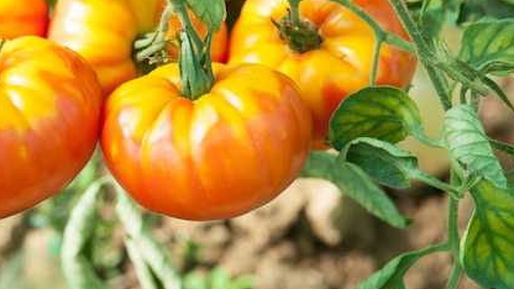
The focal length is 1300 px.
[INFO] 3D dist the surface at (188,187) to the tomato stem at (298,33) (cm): 8.9
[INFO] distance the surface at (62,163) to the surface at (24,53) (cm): 4.5
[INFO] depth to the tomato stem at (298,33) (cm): 54.0
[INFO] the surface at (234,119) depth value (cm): 49.1
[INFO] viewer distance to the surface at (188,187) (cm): 49.2
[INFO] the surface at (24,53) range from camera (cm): 50.4
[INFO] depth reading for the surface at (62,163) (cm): 49.7
